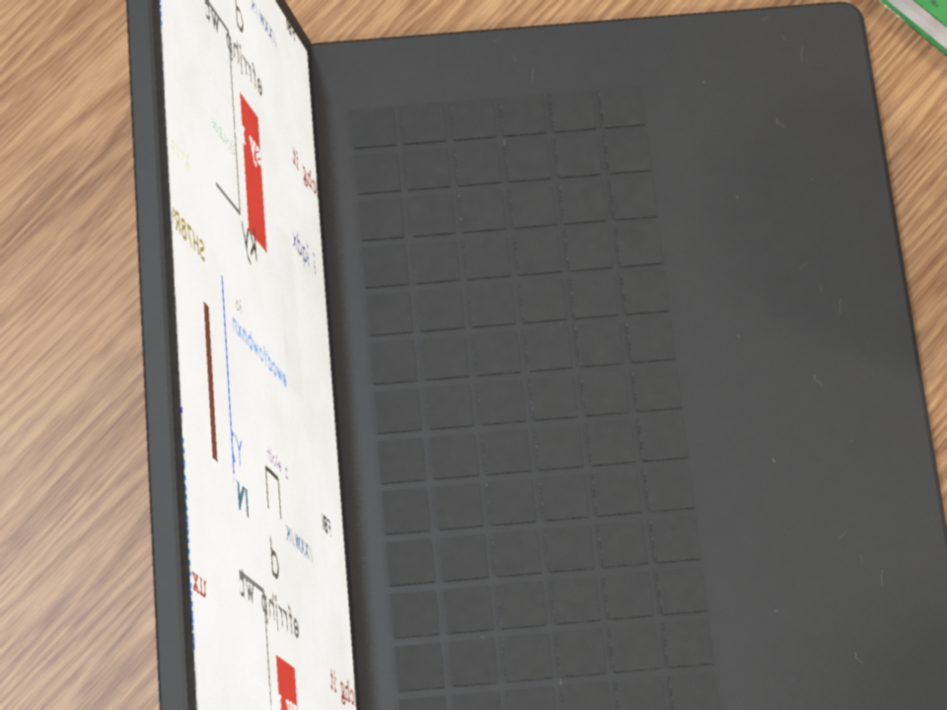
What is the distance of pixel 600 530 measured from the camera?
0.866 meters

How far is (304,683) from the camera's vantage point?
2.532 ft

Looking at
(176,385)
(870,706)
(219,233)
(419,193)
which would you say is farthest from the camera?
(419,193)

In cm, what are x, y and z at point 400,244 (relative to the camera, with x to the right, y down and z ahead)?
(-2.7, -4.1, 90.4)

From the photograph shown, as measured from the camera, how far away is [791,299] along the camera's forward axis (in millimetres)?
897

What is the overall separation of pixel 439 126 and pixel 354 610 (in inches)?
7.49

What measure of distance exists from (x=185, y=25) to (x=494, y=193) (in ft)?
0.619

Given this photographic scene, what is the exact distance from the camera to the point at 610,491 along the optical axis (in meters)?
0.871

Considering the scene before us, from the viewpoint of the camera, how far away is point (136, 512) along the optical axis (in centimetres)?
88.1

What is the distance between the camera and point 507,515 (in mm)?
867

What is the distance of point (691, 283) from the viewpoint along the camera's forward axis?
899mm

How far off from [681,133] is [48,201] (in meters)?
0.242

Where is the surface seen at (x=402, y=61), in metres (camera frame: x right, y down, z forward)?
(-0.027, -0.113, 0.930)

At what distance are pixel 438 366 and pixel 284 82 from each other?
0.117m

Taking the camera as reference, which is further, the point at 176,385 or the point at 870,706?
the point at 870,706

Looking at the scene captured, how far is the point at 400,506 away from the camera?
0.868 m

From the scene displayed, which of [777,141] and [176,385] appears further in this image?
[777,141]
